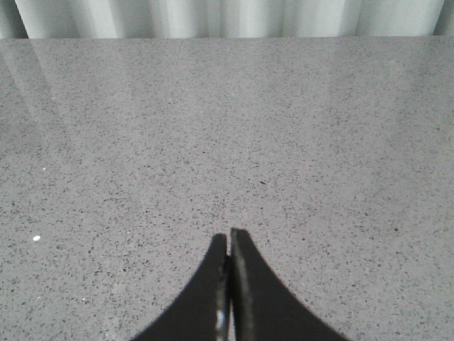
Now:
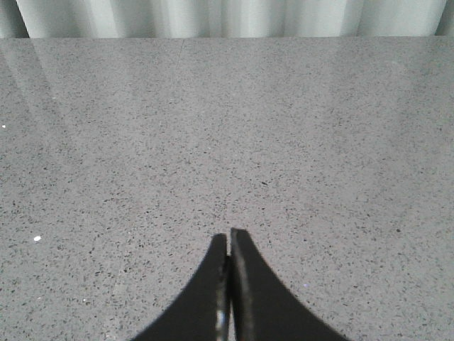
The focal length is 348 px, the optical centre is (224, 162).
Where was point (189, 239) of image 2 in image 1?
[187, 239]
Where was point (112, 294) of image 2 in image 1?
[111, 293]
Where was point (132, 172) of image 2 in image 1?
[131, 172]
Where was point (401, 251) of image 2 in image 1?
[399, 250]
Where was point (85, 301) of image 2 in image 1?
[84, 300]
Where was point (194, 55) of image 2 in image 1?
[193, 55]
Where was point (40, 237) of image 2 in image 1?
[39, 237]
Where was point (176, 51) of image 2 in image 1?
[175, 51]
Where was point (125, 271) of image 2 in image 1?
[124, 270]
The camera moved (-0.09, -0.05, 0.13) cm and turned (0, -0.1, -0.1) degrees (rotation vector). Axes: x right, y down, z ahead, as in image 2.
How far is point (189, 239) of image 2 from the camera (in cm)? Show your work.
Match in image 1: (187, 239)
Lens distortion: small
With the camera's turn undone = (187, 239) rotated by (0, 0.1, 0.1) degrees = (187, 239)
Parallax in x = 187 - 189 = -2 px, too small to triangulate
Estimated depth: about 30.3 cm
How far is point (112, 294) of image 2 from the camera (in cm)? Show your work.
Match in image 1: (111, 293)
Lens distortion: small
With the camera's turn undone = (111, 293) rotated by (0, 0.1, 0.1) degrees = (111, 293)
Parallax in x = 111 - 112 = -1 px, too small to triangulate
Estimated depth: about 26.8 cm
